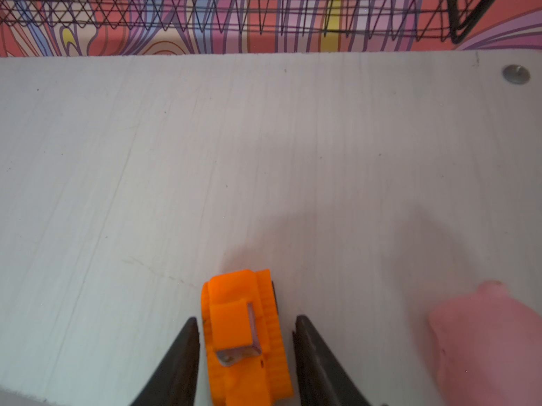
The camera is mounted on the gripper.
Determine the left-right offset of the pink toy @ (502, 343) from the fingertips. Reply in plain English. Best guess: 0.08 m right.
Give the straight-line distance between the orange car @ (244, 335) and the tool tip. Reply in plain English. approx 0.03 m
